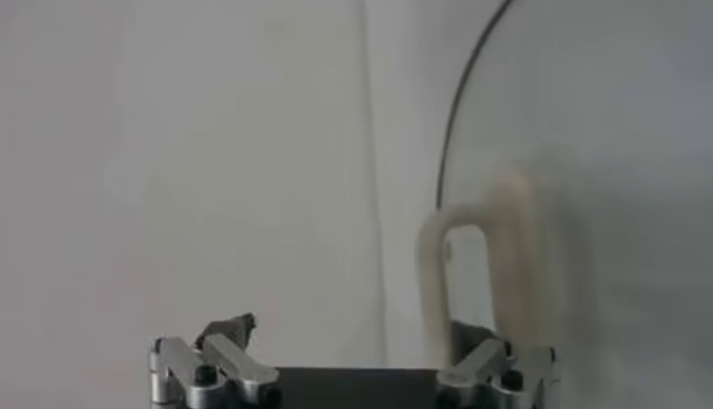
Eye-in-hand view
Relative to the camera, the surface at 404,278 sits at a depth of 43.7 centimetres.
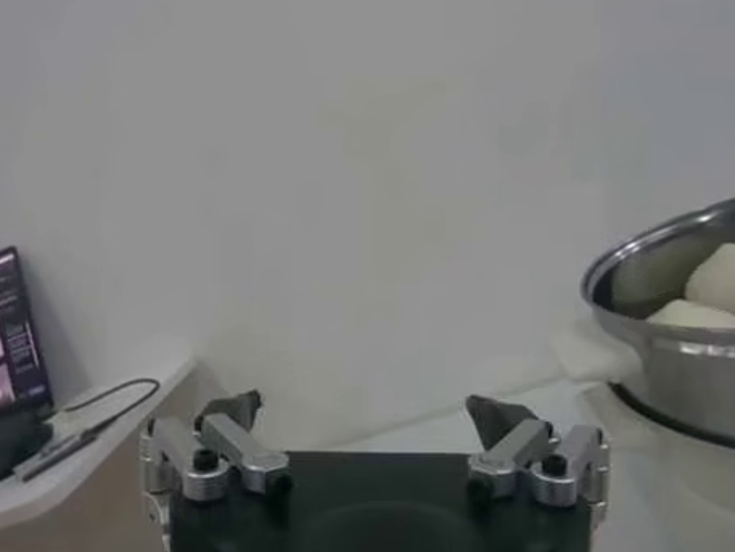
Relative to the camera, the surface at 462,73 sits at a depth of 67.6 centimetres.
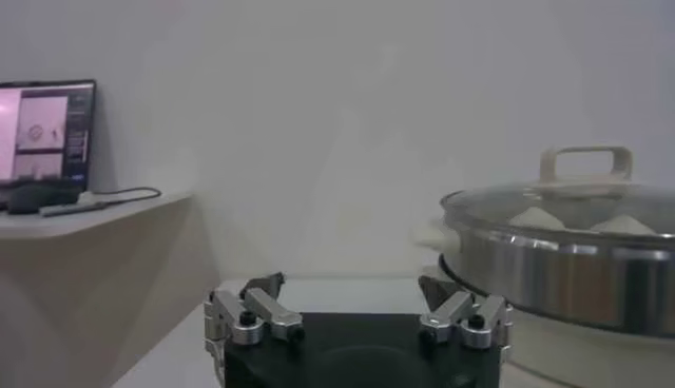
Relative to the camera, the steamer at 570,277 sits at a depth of 25.6 centimetres.
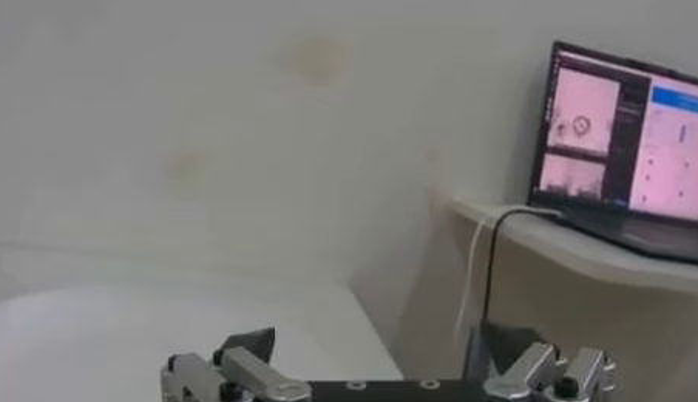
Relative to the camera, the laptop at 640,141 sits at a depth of 80.8 centimetres.
